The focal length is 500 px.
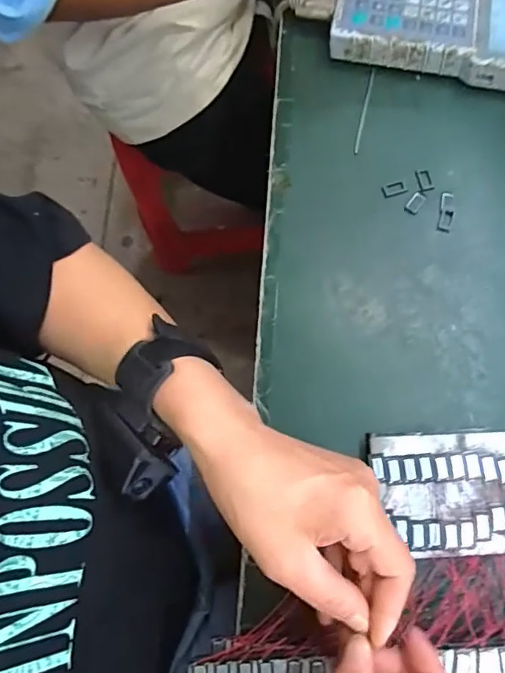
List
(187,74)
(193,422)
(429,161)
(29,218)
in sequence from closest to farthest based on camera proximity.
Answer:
(193,422)
(29,218)
(429,161)
(187,74)

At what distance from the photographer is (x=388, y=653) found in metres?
0.26

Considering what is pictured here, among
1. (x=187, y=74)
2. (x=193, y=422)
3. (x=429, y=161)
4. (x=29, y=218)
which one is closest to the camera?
(x=193, y=422)

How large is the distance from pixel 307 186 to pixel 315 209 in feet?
0.07

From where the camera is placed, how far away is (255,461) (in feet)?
0.87

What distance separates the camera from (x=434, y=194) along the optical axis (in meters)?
0.40

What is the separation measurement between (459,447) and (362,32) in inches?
13.90

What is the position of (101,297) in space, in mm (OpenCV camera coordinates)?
(-94, -28, 368)

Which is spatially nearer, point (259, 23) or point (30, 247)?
point (30, 247)

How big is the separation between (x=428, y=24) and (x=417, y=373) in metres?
0.31

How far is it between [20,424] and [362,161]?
32.0 cm

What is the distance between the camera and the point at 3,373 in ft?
1.02

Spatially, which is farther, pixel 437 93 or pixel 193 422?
pixel 437 93

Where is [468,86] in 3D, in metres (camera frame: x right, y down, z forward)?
(0.199, -0.228, 0.420)

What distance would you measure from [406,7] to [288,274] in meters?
0.26

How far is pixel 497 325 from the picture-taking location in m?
0.37

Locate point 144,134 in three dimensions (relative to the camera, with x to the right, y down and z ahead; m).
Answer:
(-0.129, -0.273, 0.714)

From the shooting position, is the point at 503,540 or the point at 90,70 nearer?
the point at 503,540

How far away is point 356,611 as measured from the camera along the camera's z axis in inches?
10.18

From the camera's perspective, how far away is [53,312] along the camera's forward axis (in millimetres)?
363

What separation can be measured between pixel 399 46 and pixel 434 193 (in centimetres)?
13.3

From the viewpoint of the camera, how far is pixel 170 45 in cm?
62.2

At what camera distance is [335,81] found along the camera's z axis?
1.454 feet
